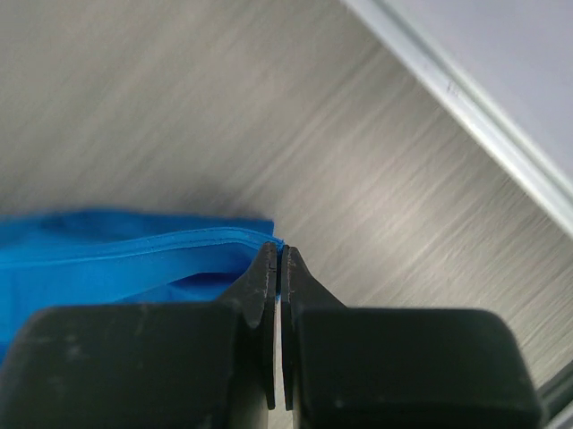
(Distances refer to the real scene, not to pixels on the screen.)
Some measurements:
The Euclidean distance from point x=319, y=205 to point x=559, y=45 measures eight inches.
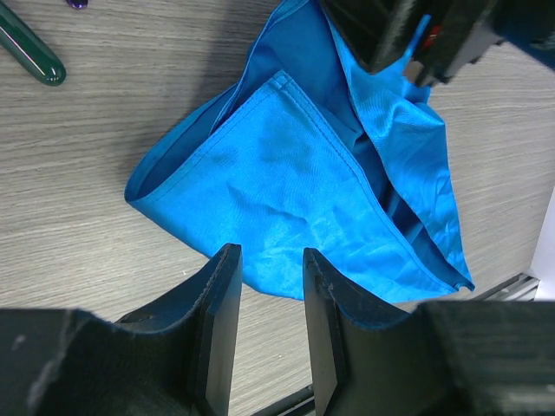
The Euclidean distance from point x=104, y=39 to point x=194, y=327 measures seven inches.
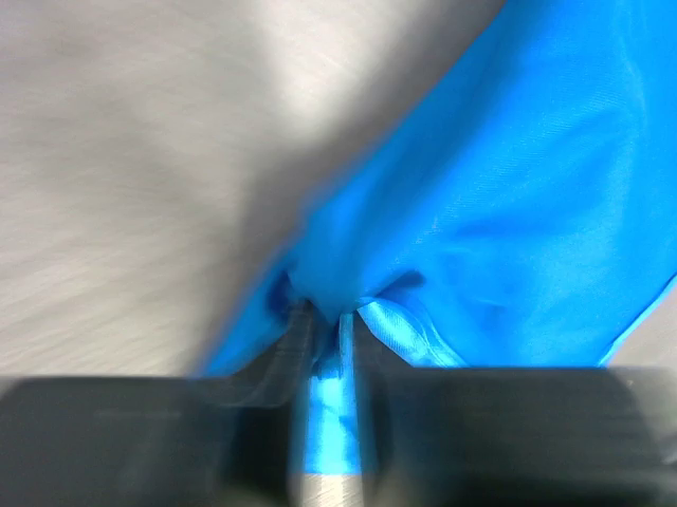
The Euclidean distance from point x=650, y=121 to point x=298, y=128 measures six inches.
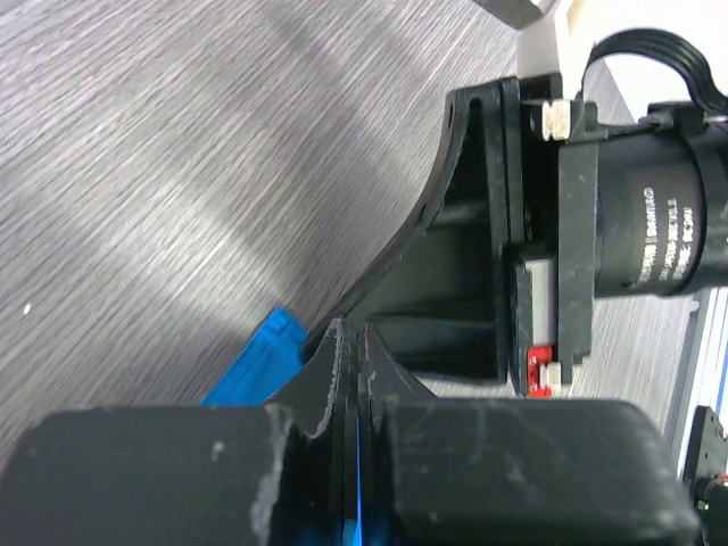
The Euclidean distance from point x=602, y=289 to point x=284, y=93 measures six inches.
